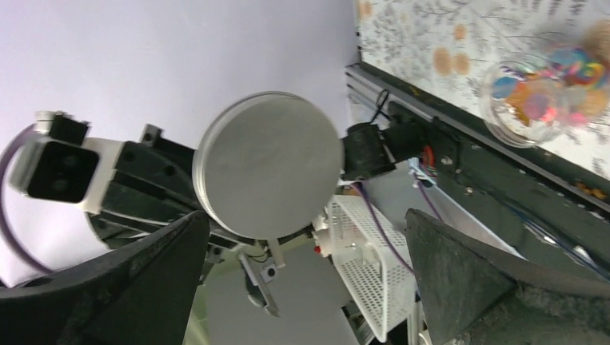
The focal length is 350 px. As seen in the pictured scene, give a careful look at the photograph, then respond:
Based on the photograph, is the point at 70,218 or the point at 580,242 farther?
the point at 70,218

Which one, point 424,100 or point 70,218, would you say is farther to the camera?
point 70,218

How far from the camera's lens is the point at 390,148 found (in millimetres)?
560

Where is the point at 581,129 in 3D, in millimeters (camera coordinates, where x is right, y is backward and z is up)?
(259, -317, 40)

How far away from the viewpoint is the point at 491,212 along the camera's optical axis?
476 mm

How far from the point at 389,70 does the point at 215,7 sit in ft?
1.180

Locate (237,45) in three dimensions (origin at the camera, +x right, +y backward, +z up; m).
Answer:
(-0.142, -0.720, 0.265)

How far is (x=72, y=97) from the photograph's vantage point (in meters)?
0.672

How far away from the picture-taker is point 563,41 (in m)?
0.306

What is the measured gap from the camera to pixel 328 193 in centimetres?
20.4

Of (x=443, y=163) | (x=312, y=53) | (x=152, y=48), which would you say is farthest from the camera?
(x=312, y=53)

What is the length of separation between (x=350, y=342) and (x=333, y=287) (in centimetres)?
43.4

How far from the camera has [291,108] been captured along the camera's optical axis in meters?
0.180

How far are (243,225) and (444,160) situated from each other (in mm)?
431

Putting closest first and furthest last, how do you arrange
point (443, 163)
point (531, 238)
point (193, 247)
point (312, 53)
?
point (193, 247), point (531, 238), point (443, 163), point (312, 53)

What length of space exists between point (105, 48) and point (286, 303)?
2.382m

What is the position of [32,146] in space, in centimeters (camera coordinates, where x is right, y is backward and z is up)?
(-18.3, -23.2, 1.7)

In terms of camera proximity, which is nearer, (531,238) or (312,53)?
(531,238)

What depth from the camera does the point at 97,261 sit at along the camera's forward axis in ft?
0.289

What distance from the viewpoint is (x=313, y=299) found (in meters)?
2.664

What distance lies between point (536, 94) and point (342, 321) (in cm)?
248.6

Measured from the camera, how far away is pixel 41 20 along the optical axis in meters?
0.598

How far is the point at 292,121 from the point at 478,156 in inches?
14.71
